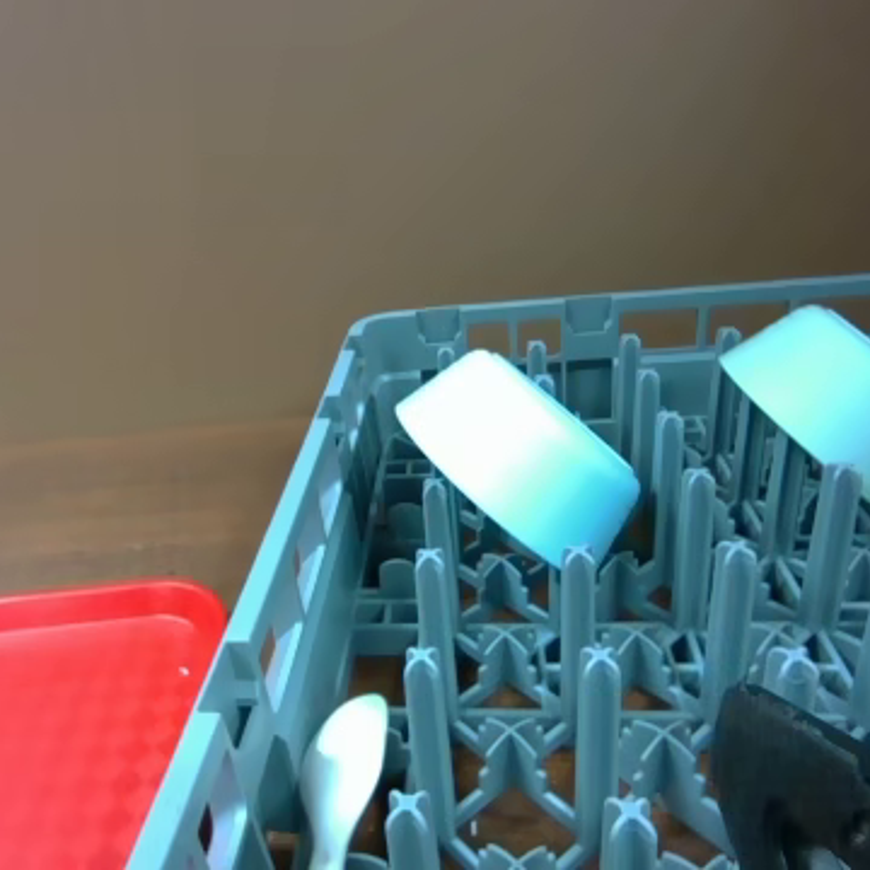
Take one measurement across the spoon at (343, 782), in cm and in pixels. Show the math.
True span ≈ 2.7 cm
Edge pixels: (301, 779), (380, 785)
Span in pixels = √((380 - 301)² + (785 - 779)²) = 79 px
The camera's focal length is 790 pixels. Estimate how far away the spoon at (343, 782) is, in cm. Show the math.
Distance = focal length · true span / span in pixels = 790 · 2.7 / 79 = 27.0 cm
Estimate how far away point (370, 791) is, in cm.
25.2
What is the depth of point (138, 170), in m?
0.571
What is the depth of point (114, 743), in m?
0.345
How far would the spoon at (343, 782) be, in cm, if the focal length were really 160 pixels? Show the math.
Distance = focal length · true span / span in pixels = 160 · 2.7 / 79 = 5.5 cm
